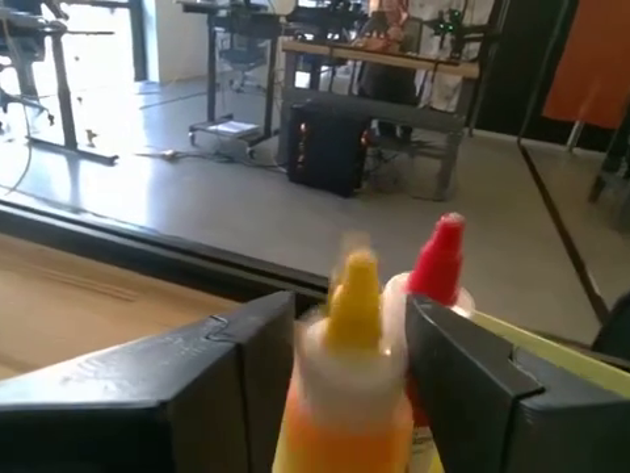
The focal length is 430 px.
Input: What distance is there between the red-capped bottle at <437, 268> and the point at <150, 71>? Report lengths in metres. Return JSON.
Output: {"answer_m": 5.20}
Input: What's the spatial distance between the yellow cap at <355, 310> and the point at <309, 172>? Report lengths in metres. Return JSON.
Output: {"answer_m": 2.72}
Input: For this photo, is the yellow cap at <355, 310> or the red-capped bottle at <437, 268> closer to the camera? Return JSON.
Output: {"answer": "yellow cap"}
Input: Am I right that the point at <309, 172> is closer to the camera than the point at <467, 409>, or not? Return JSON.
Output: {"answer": false}
